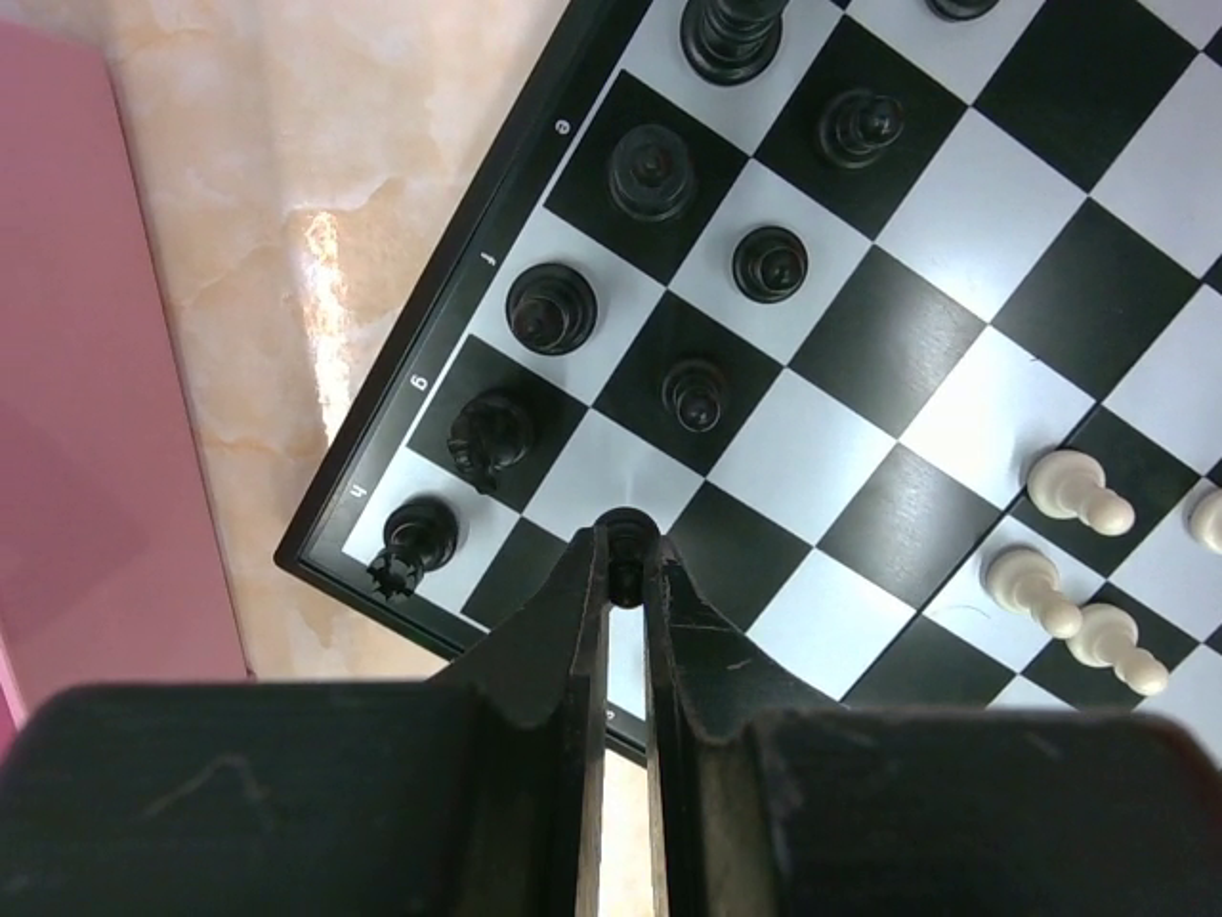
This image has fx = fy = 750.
**What is the position of the pale pawn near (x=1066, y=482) in metres, measured from the camera along the axes x right, y down, z forward?**
[0.098, 0.005, 0.163]

